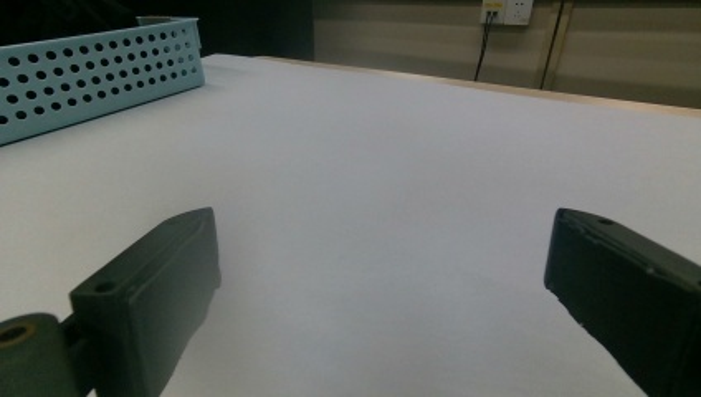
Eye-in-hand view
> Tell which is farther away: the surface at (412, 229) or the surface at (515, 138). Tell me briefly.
Probably the surface at (515, 138).
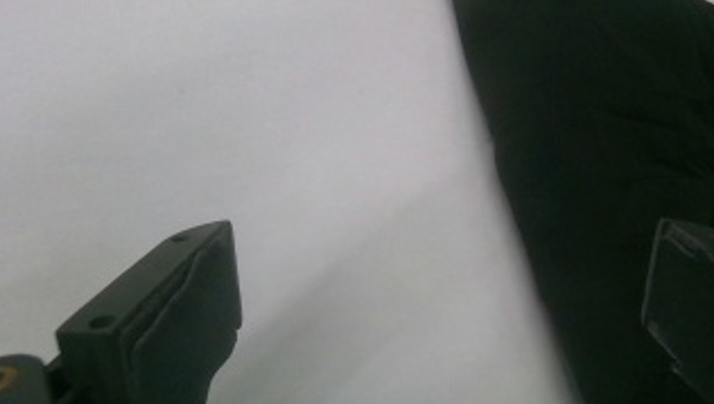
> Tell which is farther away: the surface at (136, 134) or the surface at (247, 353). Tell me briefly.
Probably the surface at (136, 134).
